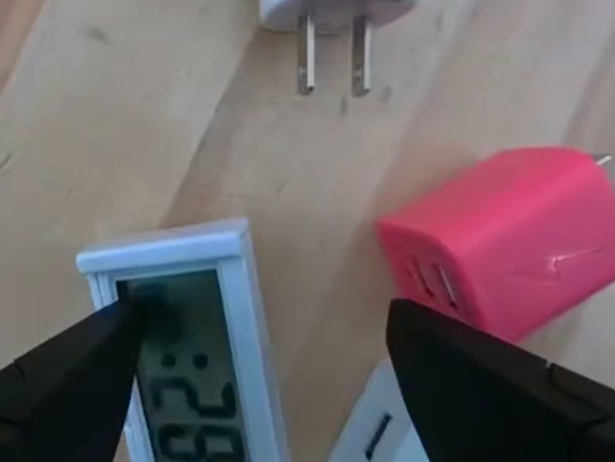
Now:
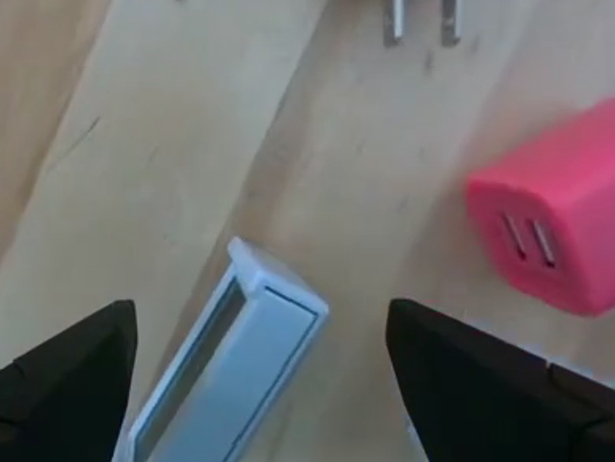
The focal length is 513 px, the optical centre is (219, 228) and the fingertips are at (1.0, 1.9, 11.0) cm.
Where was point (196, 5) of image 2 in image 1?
[117, 44]
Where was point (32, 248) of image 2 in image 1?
out of view
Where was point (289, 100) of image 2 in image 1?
[209, 140]
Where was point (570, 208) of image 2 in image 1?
[467, 255]
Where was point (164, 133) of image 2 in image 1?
[82, 171]
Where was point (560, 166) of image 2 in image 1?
[459, 214]
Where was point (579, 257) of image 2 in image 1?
[477, 299]
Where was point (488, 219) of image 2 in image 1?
[399, 262]
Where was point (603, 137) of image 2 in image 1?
[499, 187]
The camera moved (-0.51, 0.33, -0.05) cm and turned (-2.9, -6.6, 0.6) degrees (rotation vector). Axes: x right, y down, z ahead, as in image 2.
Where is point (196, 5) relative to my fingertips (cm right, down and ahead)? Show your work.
Match in image 1: (117, 44)
Lens distortion: small
With the camera's turn undone = (117, 44) rotated by (2.9, 6.6, -0.6) degrees = (174, 18)
Parallax in x = 174 − 196 = -22 px
Pixels from centre = 174 − 219 = -45 px
Depth = (focal length × move right − pixels from centre × move ahead) ÷ parallax = (513 × (-0.51) − (-45) × (-0.05)) ÷ (-22) = (-261.63 − 2.25) ÷ (-22) = -263.88 ÷ (-22) = 12.0 cm
Right of the camera = (x − centre x) × depth ÷ focal length = (196 − 219) × 12.0 ÷ 513 = -0.5 cm
Down from the camera = (y − centre y) × depth ÷ focal length = (5 − 228) × 12.0 ÷ 513 = -5.2 cm
Offset = (right, down, depth) − fingertips = (-0.5, -5.2, 12.0) − (1.0, 1.9, 11.0) = (-1.5, -7.1, 1.0) cm
Would the fingertips close on that exact spot? no
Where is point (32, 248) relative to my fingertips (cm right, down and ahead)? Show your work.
Match in image 1: out of view, so can't triangulate
Depth by eye ≈ 11.7 cm
Right of the camera = (x − centre x) × depth ÷ focal length = (32 − 219) × 11.7 ÷ 513 = -4.3 cm
Down from the camera = (y − centre y) × depth ÷ focal length = (248 − 228) × 11.7 ÷ 513 = 0.5 cm
Offset = (right, down, depth) − fingertips = (-4.3, 0.5, 11.7) − (1.0, 1.9, 11.0) = (-5.3, -1.4, 0.7) cm
Would the fingertips close on that exact spot? no
